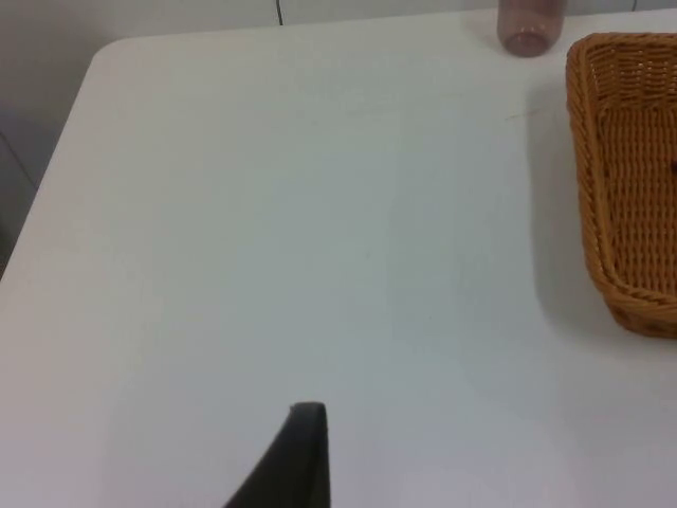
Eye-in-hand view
| est. distance the surface at (570, 167) to the surface at (307, 314) (cm) | 27.0 |
| the surface at (499, 210)/the surface at (479, 93) closer to camera | surface at (499, 210) |
| lens-to-surface at (592, 328) distance (cm) | 46.1 |
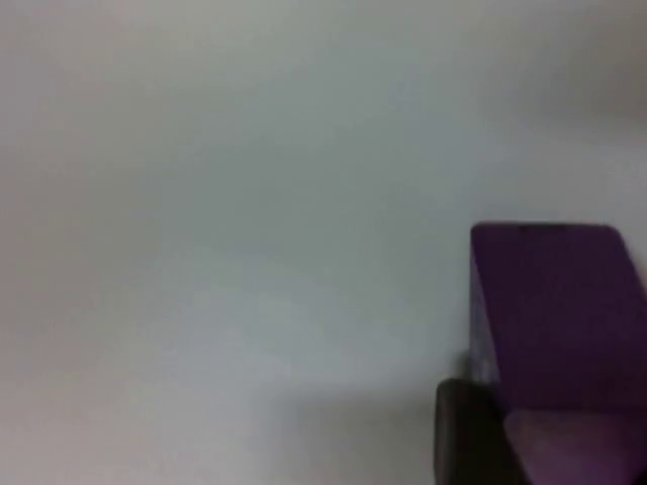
| est. distance the surface at (520, 187) to the surface at (498, 432) (cm) | 5.5 |
| the surface at (498, 432)/the surface at (111, 130) closer to camera | surface at (498, 432) |
| lens-to-surface at (214, 154) distance (cm) | 13.3 |
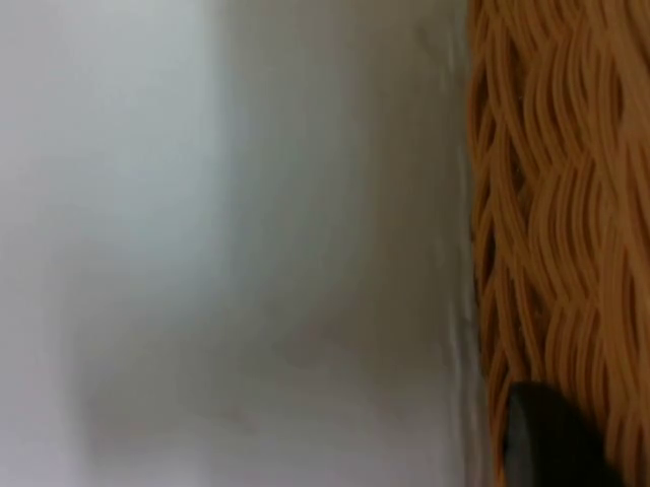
| est. distance the surface at (232, 154) to the surface at (306, 260) (cm) | 3.0 |
| lens-to-surface at (372, 420) distance (cm) | 15.3 |
